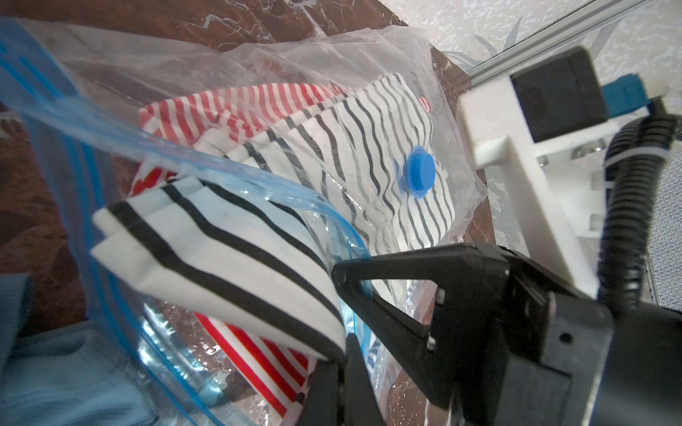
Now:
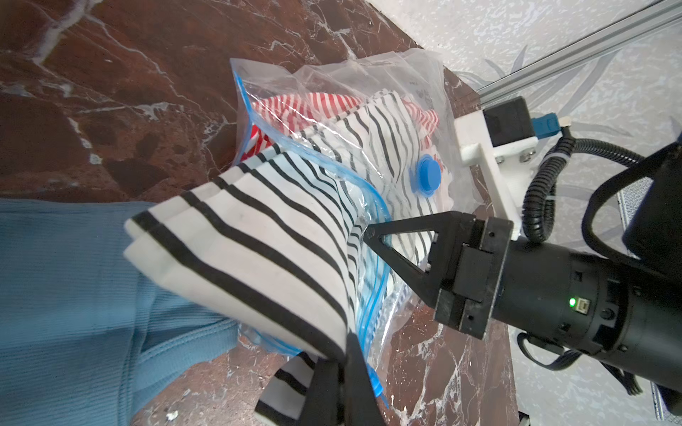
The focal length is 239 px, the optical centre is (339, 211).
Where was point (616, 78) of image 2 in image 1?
[620, 51]
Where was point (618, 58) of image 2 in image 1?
[621, 27]
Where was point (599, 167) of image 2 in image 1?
hidden
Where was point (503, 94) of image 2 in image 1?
[497, 74]
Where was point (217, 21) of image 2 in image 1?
out of view
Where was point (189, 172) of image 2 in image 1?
[75, 212]
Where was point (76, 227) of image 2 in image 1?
out of view
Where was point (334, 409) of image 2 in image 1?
on the gripper
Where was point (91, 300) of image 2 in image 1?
out of view
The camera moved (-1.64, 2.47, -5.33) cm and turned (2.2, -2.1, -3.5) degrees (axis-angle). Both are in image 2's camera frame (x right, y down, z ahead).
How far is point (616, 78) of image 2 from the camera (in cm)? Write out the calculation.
Match in image 1: (620, 51)
Lens distortion: small, but non-square pixels can throw off triangulation
Depth by eye ≈ 46.4 cm
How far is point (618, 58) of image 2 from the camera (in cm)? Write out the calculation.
Match in image 1: (621, 27)
Lens distortion: small, but non-square pixels can throw off triangulation
Depth by eye ≈ 46.3 cm
